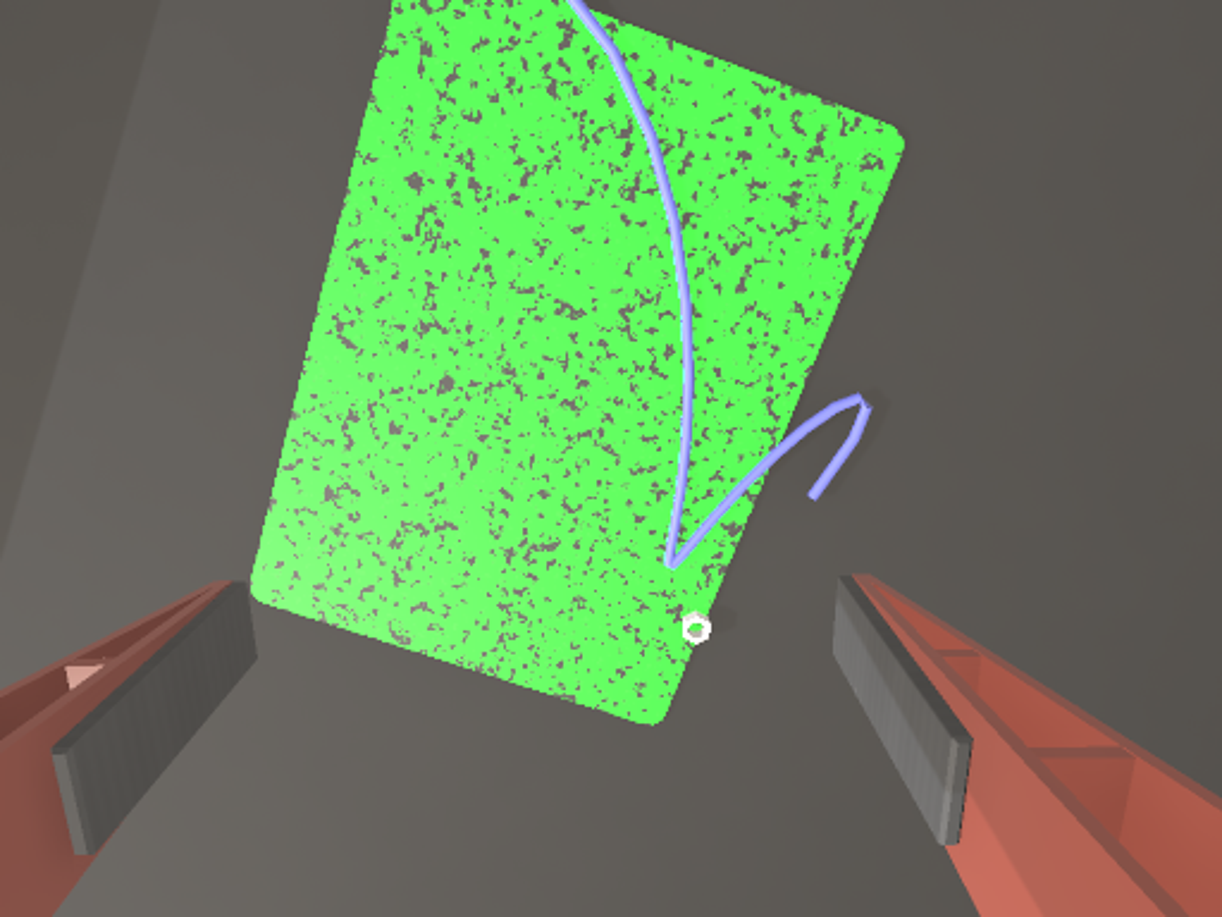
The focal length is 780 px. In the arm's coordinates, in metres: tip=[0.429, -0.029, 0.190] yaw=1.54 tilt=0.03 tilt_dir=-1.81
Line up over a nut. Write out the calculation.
Nut: pixel (695, 619)
Where the gripper would land: (597, 376)
Error right in the image ≈ 0.046 m
Error up in the image ≈ -0.119 m
Image right, in the arm's axes = (cos(yaw), sin(yaw)) = (cos(1.54), sin(1.54)) = (0.031, 1.000)
Image up, in the arm's axes = (-sin(yaw), cos(yaw)) = (-1.000, 0.031)
Move = error right × image right + error up × image up = 0.046 × (0.031, 1.000) + (-0.119) × (-1.000, 0.031) = (0.120, 0.042) m
Target = tip + move = (0.429, -0.029) + (0.120, 0.042) = (0.549, 0.013) m
Distance to move = √(0.120² + 0.042²) = 0.127 m
Already lined up (within 0.02 m)? 0.127 ≥ 0.02, so no
